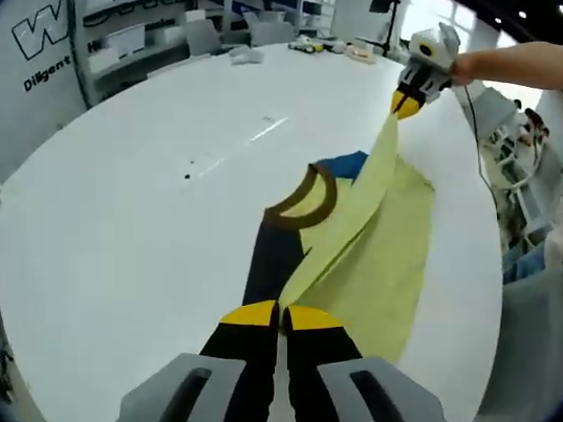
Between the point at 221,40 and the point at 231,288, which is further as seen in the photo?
the point at 221,40

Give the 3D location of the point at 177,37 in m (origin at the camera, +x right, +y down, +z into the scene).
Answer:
(-0.965, -1.591, 1.410)

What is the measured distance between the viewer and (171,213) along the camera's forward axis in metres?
0.280

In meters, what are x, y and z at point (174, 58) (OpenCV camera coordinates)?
(-1.194, -1.684, 1.823)

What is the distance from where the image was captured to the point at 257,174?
0.341 m

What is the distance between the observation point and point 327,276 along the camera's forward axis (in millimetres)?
241

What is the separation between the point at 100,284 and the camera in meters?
0.200

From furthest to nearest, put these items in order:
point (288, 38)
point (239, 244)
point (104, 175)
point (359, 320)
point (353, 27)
point (353, 27), point (288, 38), point (104, 175), point (239, 244), point (359, 320)

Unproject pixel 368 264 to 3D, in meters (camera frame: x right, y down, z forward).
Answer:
(0.107, 0.066, 0.254)

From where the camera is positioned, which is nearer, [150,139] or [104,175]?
[104,175]

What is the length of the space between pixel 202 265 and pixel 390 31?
2350 mm

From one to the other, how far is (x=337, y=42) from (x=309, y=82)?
0.756m

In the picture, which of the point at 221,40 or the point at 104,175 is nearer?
the point at 104,175

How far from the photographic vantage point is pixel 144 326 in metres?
0.185

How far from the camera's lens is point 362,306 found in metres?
0.223

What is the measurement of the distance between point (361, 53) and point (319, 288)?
148.8 cm

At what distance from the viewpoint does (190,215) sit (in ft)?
0.924

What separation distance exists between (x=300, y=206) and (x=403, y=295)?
18.2 centimetres

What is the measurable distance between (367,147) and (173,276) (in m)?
0.417

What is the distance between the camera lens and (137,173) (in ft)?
1.050

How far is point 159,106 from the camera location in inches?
18.71

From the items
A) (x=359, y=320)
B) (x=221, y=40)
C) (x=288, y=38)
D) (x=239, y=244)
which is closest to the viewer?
(x=359, y=320)

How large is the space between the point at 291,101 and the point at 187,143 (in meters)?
0.298
